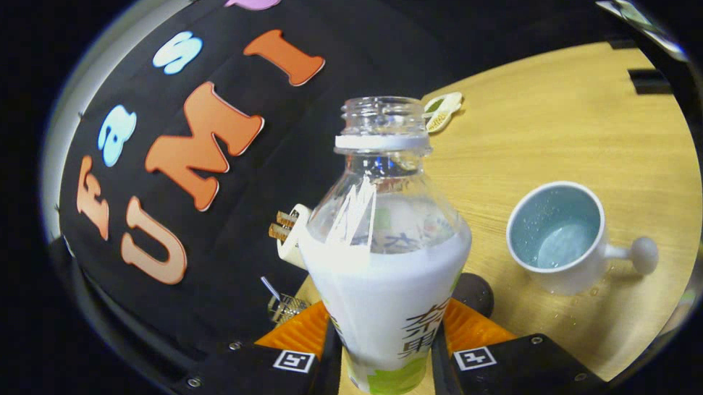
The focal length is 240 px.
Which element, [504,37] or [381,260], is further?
[504,37]

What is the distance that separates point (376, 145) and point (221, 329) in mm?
951

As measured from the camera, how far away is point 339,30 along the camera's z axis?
27.28 inches

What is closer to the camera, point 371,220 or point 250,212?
point 371,220

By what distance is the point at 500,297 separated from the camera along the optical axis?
21.1 centimetres

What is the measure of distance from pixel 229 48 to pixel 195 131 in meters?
0.363

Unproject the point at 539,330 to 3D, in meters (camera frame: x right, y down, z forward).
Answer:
(0.188, 0.164, 0.149)

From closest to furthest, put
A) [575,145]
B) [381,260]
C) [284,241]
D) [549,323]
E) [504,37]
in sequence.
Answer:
[381,260] < [549,323] < [575,145] < [284,241] < [504,37]

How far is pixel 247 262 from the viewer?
0.664m

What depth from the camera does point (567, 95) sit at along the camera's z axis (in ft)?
0.830

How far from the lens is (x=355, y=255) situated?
0.234 ft

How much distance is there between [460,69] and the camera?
0.856 meters

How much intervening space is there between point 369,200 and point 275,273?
72.1 centimetres

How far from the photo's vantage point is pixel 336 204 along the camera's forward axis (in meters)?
0.083

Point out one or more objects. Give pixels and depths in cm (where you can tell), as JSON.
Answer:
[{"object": "dark round coaster", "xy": [476, 293], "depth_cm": 22.8}, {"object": "uncapped clear bottle", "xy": [384, 243]}, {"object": "white cup", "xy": [561, 237]}, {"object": "wooden table", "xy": [567, 135], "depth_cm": 23.7}]

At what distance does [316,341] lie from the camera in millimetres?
92

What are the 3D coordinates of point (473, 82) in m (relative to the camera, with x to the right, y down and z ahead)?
(0.347, -0.395, 0.558)

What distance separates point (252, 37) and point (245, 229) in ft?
2.502
